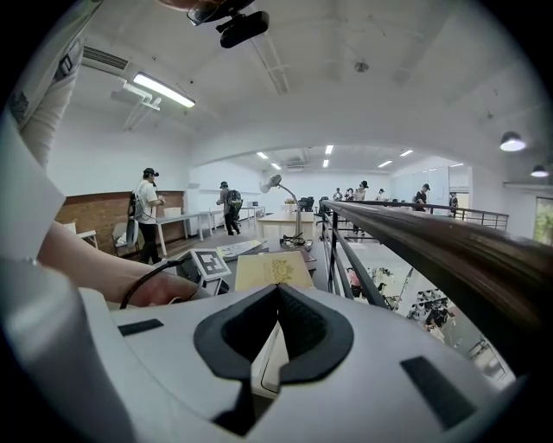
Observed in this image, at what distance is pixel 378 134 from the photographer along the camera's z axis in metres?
1.865

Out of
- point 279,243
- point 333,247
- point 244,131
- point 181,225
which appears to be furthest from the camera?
point 181,225

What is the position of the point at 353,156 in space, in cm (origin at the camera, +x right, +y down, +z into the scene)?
(284.0, -240.9, 420.8)

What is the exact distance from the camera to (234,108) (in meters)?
2.486

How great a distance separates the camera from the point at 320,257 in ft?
1.967

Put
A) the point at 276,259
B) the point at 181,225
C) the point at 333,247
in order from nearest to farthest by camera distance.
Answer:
the point at 276,259 → the point at 333,247 → the point at 181,225

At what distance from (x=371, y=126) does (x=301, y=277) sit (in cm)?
301.4

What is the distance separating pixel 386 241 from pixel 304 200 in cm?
477.2

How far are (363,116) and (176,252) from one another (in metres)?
4.801

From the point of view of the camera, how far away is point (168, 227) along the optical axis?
2.854m

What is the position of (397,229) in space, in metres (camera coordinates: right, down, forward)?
(0.210, 0.017, 0.181)

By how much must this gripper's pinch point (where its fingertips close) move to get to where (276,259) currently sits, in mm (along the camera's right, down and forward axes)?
(3, 77, 317)

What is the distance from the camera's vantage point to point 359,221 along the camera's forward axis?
1.293ft

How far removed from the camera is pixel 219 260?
0.784ft

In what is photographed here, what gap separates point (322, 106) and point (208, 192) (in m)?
3.965

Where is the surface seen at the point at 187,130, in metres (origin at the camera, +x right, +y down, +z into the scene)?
(-2.535, -2.527, 2.786)

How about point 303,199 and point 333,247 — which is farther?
point 303,199

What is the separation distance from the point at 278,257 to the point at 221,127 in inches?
141.13

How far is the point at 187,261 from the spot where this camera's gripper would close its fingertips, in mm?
205

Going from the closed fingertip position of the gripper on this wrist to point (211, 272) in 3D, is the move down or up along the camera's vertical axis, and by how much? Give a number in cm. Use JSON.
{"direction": "down", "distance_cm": 3.5}

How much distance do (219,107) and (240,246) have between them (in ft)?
11.795

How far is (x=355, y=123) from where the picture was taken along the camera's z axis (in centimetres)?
192.7

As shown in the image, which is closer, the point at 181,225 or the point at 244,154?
the point at 244,154

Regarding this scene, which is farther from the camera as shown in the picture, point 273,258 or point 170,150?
point 170,150

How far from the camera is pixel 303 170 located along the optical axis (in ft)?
15.926

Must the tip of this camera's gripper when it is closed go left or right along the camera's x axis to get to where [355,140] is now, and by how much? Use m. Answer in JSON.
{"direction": "right", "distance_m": 1.467}

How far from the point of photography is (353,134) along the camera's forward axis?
200.5 centimetres
